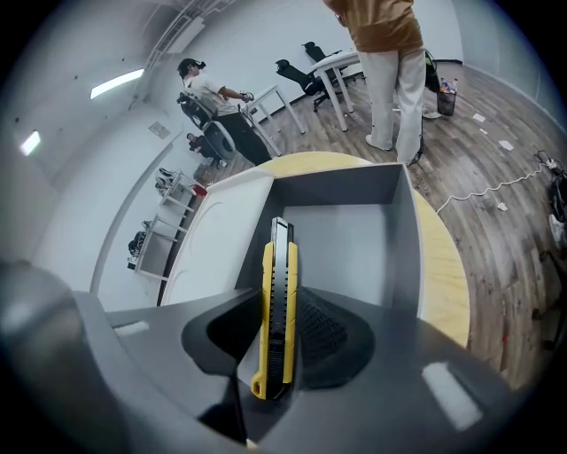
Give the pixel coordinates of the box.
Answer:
(403,233)

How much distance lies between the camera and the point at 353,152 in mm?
1019

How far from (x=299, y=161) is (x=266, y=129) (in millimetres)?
2876

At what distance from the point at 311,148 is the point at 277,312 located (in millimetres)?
1574

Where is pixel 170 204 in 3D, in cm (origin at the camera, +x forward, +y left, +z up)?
(242.8, 242.4, 40.0)

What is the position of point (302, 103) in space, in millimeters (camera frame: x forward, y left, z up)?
(2230, -445, 2495)

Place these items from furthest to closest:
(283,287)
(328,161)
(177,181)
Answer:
(177,181), (328,161), (283,287)

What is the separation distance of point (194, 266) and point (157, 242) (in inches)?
123.58

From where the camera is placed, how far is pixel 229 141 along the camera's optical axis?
107.3cm

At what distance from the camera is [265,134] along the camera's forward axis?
135.6 cm

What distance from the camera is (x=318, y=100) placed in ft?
5.86

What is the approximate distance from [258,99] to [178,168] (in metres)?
2.75

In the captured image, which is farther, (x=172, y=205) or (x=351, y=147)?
(x=172, y=205)

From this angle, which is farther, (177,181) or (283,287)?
(177,181)

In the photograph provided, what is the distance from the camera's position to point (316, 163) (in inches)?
8.22

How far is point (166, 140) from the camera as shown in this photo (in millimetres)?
2366

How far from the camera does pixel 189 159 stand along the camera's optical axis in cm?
292.4

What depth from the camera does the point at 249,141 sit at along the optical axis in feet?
3.99
